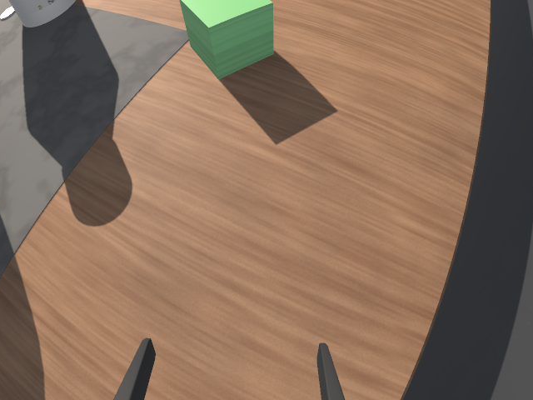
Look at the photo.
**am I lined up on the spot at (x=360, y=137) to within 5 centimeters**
No

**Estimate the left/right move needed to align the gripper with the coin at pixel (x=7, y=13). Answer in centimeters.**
Left 25.4 centimeters

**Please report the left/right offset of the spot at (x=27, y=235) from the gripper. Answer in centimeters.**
Left 11.7 centimeters

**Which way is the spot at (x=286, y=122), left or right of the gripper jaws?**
Right

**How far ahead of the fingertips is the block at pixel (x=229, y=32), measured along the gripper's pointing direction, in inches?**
4.7 inches

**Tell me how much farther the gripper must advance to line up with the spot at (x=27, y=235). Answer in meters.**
0.059 meters

